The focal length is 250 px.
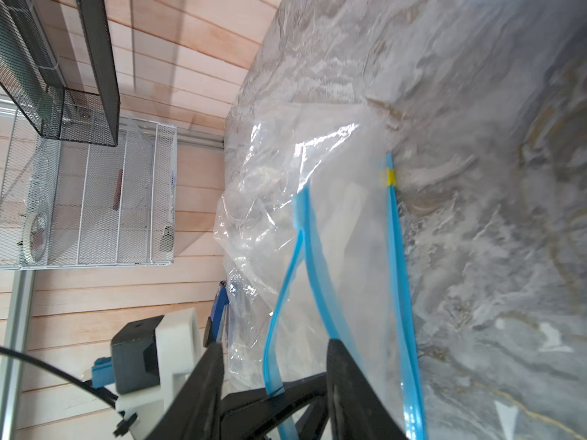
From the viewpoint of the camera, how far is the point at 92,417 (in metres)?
0.526

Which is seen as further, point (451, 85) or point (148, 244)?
point (148, 244)

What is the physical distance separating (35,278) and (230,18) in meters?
0.665

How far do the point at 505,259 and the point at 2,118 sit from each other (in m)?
0.924

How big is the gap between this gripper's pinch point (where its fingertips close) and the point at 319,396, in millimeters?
97

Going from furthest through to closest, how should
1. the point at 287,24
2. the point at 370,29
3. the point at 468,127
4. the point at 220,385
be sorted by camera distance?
1. the point at 287,24
2. the point at 370,29
3. the point at 468,127
4. the point at 220,385

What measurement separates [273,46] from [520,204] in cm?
41.9

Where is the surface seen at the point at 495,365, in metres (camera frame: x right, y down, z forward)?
(0.113, 0.077, 0.152)

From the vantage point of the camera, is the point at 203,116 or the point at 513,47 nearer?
the point at 513,47

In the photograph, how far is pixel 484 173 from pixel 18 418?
2.803 ft

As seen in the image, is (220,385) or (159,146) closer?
(220,385)

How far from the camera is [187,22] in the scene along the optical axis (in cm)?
41.2

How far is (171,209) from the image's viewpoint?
58.8 cm

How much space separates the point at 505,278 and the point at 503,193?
45mm

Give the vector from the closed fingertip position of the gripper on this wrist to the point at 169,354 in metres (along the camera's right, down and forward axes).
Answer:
(-0.060, 0.019, 0.034)

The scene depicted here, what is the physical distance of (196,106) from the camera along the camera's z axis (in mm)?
622

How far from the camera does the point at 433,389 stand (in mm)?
180

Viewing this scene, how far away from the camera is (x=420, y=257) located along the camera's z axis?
0.626ft

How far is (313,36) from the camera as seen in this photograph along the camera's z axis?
1.035ft

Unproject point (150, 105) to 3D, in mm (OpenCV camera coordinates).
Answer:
(-372, -278, 603)

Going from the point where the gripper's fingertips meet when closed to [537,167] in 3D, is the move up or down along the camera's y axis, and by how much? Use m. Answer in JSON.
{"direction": "up", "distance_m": 0.075}

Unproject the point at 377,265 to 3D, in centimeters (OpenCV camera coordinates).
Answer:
(7.2, 3.7, 22.3)

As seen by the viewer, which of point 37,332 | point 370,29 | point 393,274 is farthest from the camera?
point 37,332

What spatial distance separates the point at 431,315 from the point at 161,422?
0.584ft

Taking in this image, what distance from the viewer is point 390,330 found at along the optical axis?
8.30 inches

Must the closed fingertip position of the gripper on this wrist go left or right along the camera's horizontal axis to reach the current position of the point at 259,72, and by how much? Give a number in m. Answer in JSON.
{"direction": "left", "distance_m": 0.060}

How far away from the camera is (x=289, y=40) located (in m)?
0.370
